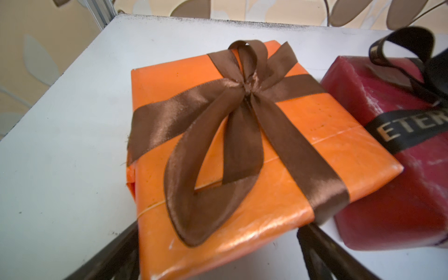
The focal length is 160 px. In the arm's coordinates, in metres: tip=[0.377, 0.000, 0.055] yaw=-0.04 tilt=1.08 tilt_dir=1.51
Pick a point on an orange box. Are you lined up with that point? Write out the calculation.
Orange box: pixel (315, 136)
Spot straight below the gripper: (223, 228)
Gap right in the image ≈ 0.053 m
Gap up in the image ≈ 0.042 m
Image right, in the arm's axes = (cos(yaw), sin(yaw)) = (cos(-0.04), sin(-0.04)) = (0.999, -0.040)
Image up, in the arm's axes = (-sin(yaw), cos(yaw)) = (0.040, 0.999)
Move = gap right × image right + gap up × image up = 0.053 × (0.999, -0.040) + 0.042 × (0.040, 0.999) = (0.055, 0.040) m
New position = tip + move = (0.377, 0.000) + (0.055, 0.040) = (0.432, 0.040) m
Distance to move = √(0.055² + 0.040²) = 0.068 m
Lined up (within 0.02 m)? 0.068 ≥ 0.02, so no
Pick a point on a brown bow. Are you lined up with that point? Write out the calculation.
Brown bow: pixel (247, 87)
Spot straight below the gripper: (223, 228)
Gap right in the image ≈ 0.016 m
Gap up in the image ≈ 0.083 m
Image right, in the arm's axes = (cos(yaw), sin(yaw)) = (cos(-0.04), sin(-0.04)) = (0.999, -0.040)
Image up, in the arm's axes = (-sin(yaw), cos(yaw)) = (0.040, 0.999)
Move = gap right × image right + gap up × image up = 0.016 × (0.999, -0.040) + 0.083 × (0.040, 0.999) = (0.019, 0.082) m
New position = tip + move = (0.377, 0.000) + (0.019, 0.082) = (0.396, 0.082) m
Distance to move = √(0.019² + 0.082²) = 0.084 m
Lined up (within 0.02 m)? 0.084 ≥ 0.02, so no
